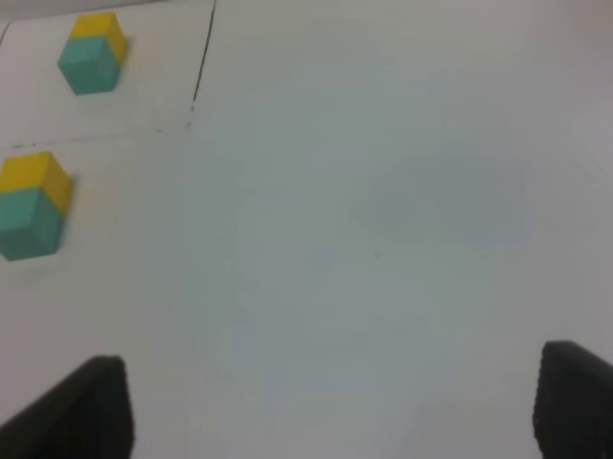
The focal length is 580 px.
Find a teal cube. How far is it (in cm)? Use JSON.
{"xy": [90, 67], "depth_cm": 57.1}
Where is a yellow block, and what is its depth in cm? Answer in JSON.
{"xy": [97, 24], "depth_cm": 60.6}
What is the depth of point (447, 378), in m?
0.359
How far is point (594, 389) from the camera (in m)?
0.097
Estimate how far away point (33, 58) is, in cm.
64.8
